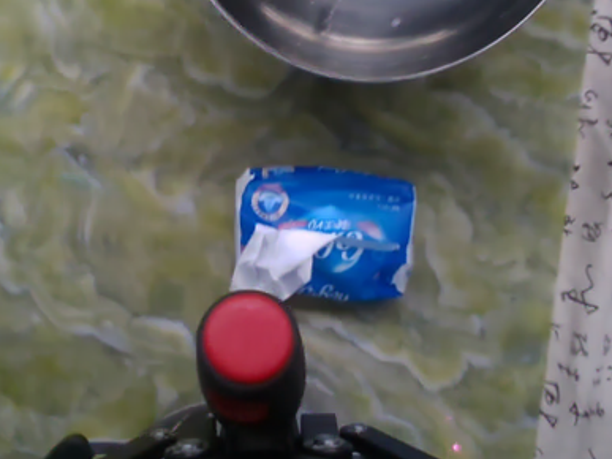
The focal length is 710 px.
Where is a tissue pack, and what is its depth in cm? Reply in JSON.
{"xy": [351, 204], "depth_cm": 57.6}
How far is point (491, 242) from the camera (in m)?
0.60
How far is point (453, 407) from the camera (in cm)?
62.3
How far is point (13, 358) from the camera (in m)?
0.65
